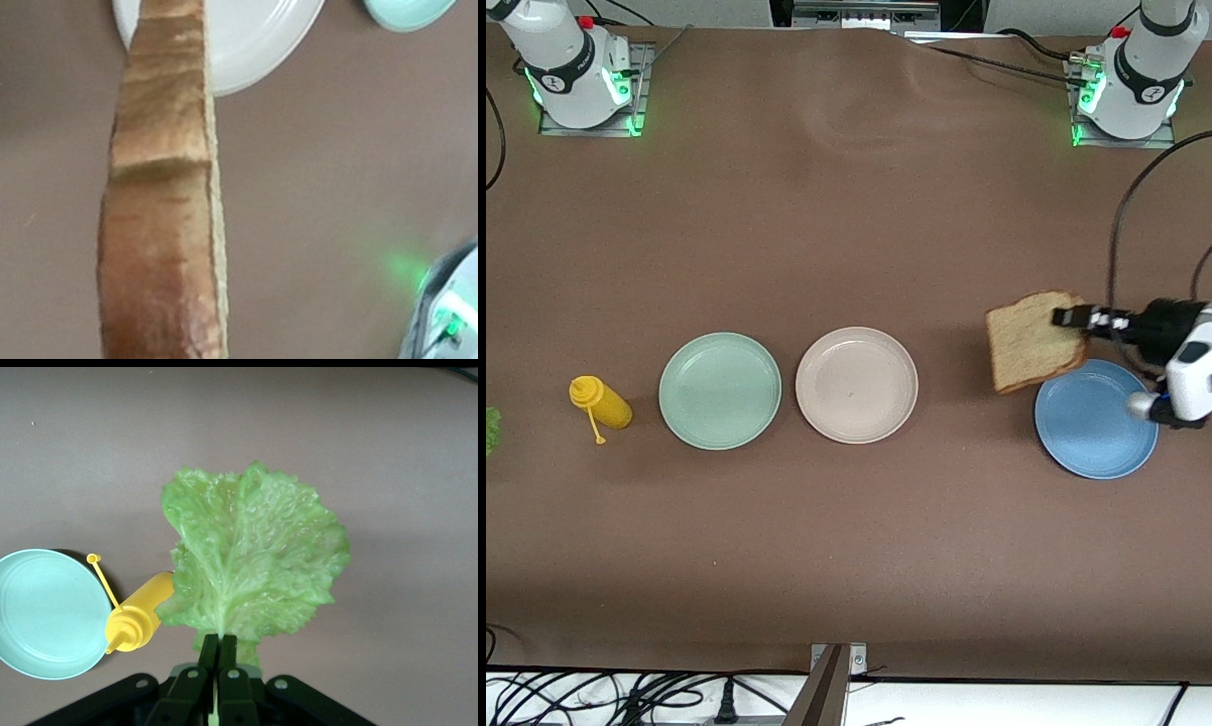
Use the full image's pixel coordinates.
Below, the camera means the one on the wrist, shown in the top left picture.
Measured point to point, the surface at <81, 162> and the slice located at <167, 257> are 407 millimeters apart.
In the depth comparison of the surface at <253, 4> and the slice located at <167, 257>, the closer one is the slice located at <167, 257>.
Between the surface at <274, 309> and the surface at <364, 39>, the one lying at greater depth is the surface at <274, 309>.
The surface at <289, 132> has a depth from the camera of 637 millimeters.
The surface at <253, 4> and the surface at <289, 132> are 158 millimeters apart.
